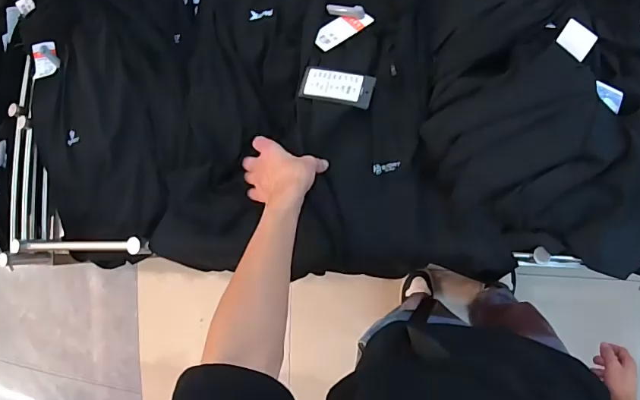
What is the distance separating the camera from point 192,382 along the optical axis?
1.138 ft

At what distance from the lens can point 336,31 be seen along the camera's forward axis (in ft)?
2.198

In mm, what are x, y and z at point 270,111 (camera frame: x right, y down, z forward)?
(-79, -142, 734)

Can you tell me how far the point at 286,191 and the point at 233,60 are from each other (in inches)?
12.37

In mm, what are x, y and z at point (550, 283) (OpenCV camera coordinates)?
(684, 228, 1249)

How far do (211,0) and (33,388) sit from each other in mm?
1736

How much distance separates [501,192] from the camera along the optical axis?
0.544 m

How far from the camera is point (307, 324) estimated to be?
1.400 metres

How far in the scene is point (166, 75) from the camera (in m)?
0.751

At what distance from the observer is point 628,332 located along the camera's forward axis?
1.190 metres

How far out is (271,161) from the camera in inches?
22.73

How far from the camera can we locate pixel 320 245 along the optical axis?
619mm

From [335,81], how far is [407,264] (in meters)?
0.277

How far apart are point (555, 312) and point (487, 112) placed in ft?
3.238

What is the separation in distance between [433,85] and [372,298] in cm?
87.6

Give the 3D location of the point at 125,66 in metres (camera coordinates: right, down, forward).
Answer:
(-0.330, -0.239, 0.732)

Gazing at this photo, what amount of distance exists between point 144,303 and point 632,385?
4.885 feet

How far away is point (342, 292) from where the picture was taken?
1.397 m
